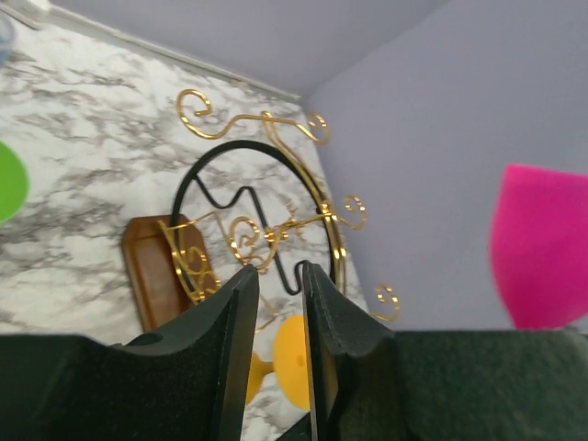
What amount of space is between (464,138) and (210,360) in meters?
0.89

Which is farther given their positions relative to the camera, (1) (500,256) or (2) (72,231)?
(2) (72,231)

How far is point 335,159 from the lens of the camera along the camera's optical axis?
1.03 m

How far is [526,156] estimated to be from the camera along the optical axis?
2.492ft

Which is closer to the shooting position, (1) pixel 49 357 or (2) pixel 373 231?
(1) pixel 49 357

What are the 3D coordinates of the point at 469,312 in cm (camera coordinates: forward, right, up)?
(84.8, 40.9, -20.7)

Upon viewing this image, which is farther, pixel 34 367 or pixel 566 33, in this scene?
pixel 566 33

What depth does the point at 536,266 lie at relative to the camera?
21.0 cm

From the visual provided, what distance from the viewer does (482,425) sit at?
0.093 feet

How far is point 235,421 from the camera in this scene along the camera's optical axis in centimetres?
9.6

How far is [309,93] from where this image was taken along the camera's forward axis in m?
1.06

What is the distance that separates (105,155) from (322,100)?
0.68m

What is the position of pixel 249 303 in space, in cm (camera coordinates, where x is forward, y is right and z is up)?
(12.2, -1.6, -2.7)

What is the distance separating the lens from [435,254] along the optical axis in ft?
2.90

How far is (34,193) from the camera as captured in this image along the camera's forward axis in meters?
0.44

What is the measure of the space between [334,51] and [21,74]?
26.05 inches

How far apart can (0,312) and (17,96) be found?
0.27 meters

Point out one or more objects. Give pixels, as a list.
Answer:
- rack (258, 215)
